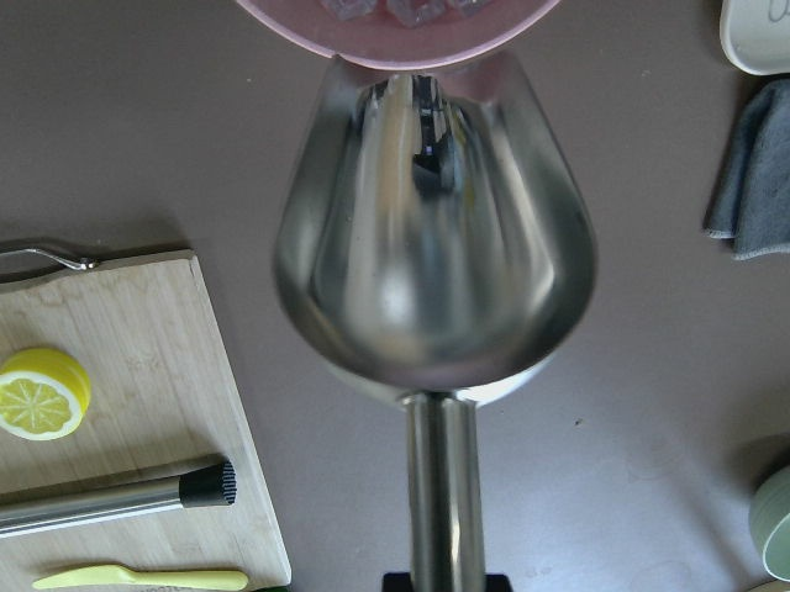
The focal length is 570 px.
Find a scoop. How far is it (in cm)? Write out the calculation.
Position in the image: (435, 255)
Edges: (274, 263), (550, 351)
Apparent size = √((550 − 274)² + (351 − 263)²) = 290 px
Physical size ≈ 7.9 cm
Distance = focal length × physical size / apparent size = 570 × 7.9 / 290 = 15.5 cm
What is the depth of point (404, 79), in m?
0.17
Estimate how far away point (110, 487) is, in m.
0.43
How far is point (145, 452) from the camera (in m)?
0.42
